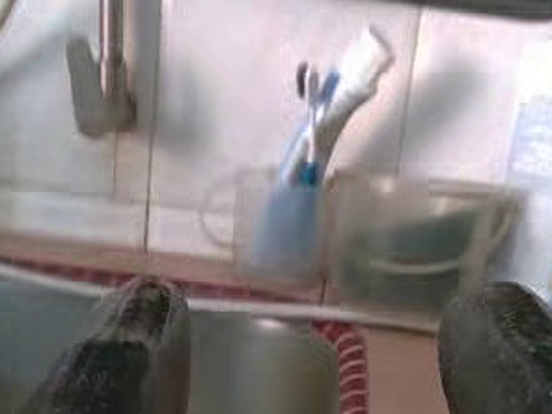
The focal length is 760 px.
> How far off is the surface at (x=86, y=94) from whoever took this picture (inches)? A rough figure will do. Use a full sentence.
From where the picture was taken, the surface at (x=86, y=94) is about 20 in away.
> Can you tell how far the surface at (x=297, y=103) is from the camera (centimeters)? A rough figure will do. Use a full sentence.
From the lens, the surface at (x=297, y=103) is about 57 cm away.
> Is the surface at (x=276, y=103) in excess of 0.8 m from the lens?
no
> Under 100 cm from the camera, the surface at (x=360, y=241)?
yes
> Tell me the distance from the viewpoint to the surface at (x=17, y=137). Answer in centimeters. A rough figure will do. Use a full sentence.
Along the camera's viewing axis, the surface at (x=17, y=137) is 60 cm out.
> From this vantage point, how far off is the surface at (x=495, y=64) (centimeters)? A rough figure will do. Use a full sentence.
The z-distance from the camera to the surface at (x=495, y=64) is 56 cm.
